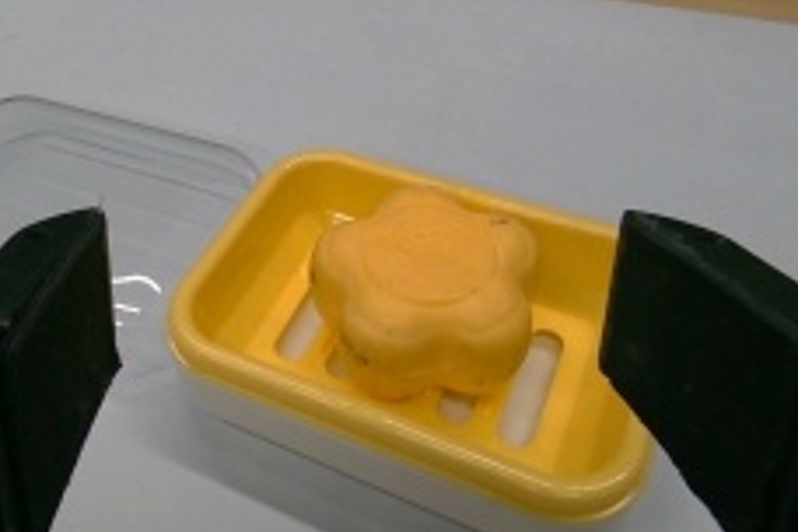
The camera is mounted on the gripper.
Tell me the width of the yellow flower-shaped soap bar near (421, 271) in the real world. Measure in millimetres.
56 millimetres
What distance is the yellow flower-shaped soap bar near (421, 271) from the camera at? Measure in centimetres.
20.3 centimetres
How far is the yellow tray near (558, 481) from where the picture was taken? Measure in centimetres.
17.1 centimetres
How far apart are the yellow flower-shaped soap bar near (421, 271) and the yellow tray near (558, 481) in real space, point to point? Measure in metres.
0.061 metres
